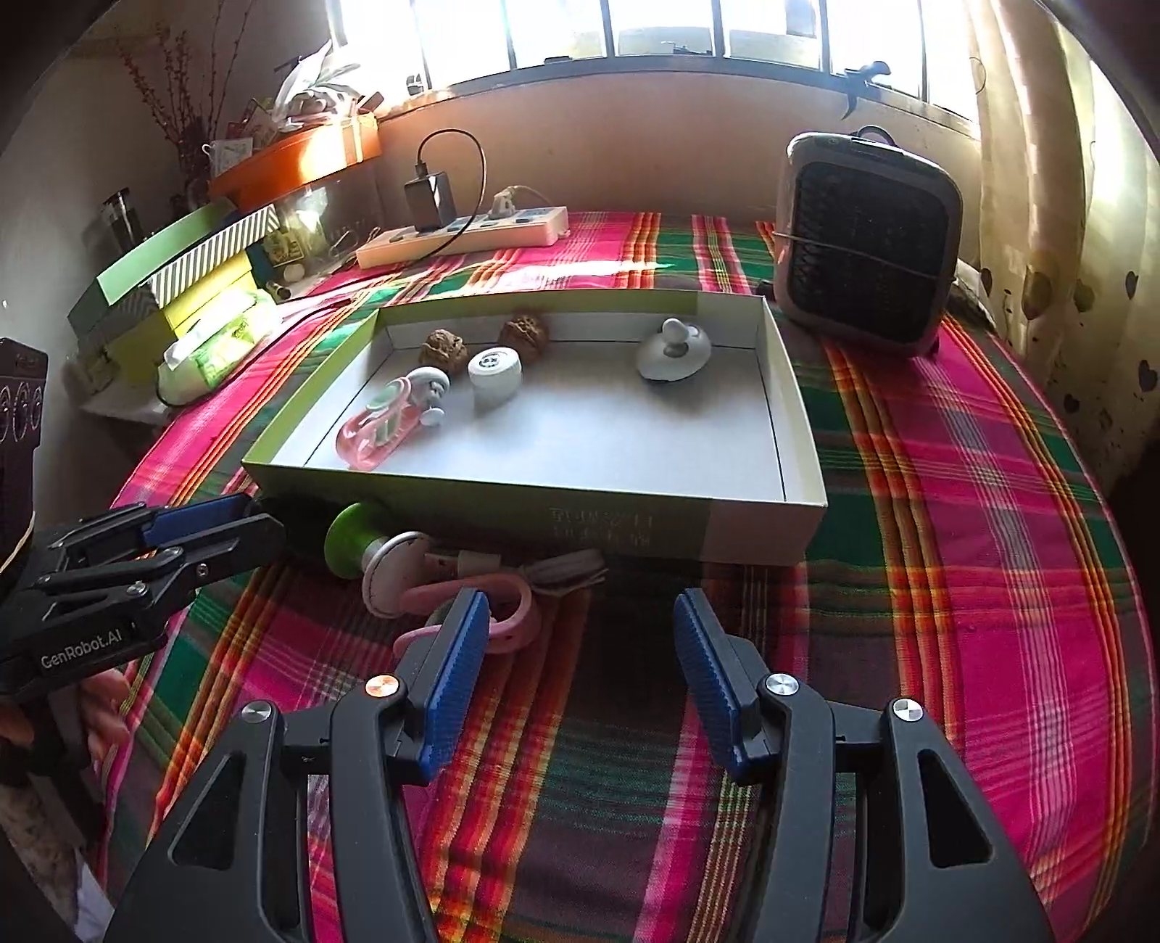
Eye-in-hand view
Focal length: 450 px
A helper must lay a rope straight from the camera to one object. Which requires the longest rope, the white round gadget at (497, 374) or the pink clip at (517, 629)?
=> the white round gadget
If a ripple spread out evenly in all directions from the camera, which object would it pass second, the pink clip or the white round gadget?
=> the white round gadget
